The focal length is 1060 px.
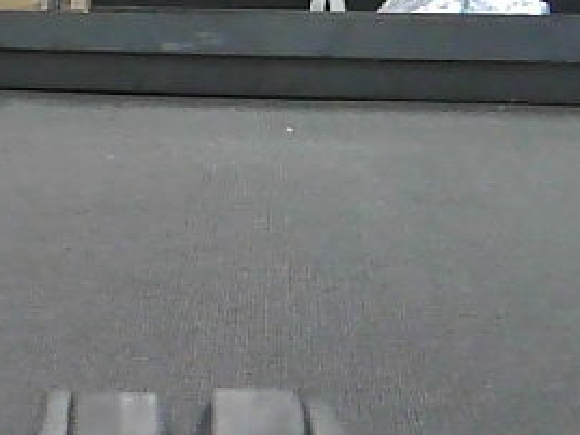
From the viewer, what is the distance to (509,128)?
0.970m

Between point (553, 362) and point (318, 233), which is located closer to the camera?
point (553, 362)

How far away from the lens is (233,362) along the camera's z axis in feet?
1.753

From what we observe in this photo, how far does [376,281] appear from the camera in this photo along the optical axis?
2.089 ft

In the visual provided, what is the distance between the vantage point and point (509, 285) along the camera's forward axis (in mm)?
639

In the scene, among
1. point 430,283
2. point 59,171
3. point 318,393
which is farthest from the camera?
point 59,171

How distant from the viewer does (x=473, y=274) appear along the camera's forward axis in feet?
2.137

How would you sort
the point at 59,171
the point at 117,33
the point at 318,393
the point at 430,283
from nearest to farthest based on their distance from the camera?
the point at 318,393 → the point at 430,283 → the point at 59,171 → the point at 117,33

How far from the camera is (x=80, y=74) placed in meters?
1.032

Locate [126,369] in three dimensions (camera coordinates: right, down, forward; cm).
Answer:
(-8.0, 7.5, 52.2)

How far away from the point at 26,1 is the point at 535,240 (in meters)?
0.591

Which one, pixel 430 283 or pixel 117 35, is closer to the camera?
pixel 430 283

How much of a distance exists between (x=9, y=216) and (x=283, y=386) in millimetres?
283

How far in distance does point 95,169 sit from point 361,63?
335 millimetres

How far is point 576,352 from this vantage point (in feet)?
1.837

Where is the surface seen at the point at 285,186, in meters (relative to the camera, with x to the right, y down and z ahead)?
(-0.003, -0.023, 0.794)

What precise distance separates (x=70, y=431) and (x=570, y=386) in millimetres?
454

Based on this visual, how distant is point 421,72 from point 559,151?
0.619ft

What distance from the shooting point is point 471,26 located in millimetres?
1023

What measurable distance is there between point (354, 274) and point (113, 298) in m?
0.146

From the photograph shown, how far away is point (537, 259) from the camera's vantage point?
67.6 centimetres

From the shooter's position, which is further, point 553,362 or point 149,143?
point 149,143

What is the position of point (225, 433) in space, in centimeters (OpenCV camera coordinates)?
(-0.6, 2.1, 10.2)
